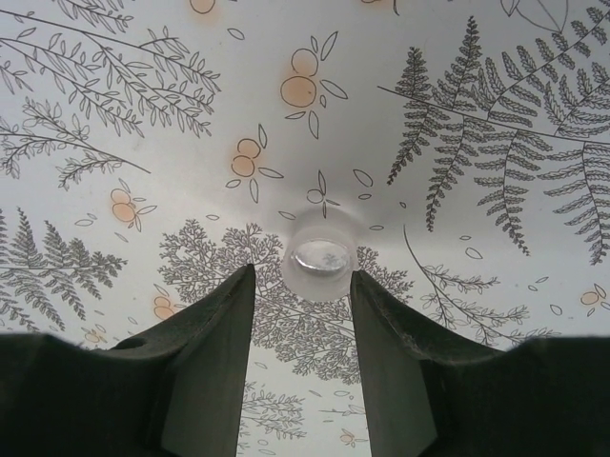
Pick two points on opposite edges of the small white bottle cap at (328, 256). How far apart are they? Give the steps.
Real size ≈ 3.2 cm
Edges: (284, 256), (356, 256)
Size in pixels = 356 - 284 = 72 px
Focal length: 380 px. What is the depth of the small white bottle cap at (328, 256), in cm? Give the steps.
Depth = focal length × real size / size in pixels = 380 × 3.2 / 72 = 16.9 cm
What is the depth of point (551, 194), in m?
0.145
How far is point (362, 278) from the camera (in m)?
0.129
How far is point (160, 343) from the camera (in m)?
0.074
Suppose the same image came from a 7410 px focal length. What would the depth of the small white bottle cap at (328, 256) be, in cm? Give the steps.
Depth = focal length × real size / size in pixels = 7410 × 3.2 / 72 = 329.3 cm
